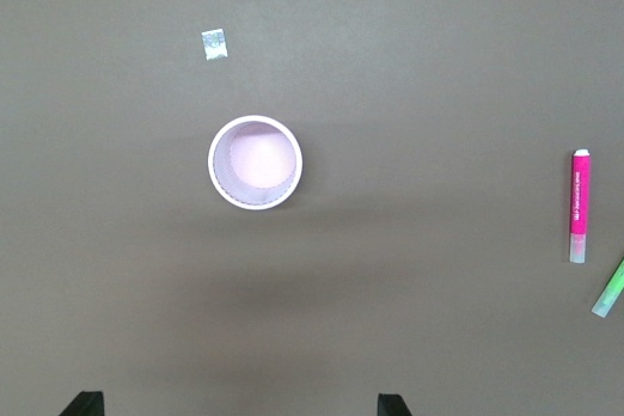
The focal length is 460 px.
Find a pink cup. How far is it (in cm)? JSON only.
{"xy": [256, 161], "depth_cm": 53.3}
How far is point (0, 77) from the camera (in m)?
0.528
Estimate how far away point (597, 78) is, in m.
0.497
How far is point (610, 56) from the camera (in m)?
0.491
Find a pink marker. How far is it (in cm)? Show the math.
Location: (580, 205)
Opposite edges: (577, 262), (581, 150)
Size in the image = sqrt((581 - 577)^2 + (262 - 150)^2) = 112 px
True size: about 13.3 cm
Distance = focal length * true size / size in the image = 460 * 13.3 / 112 = 54.6 cm
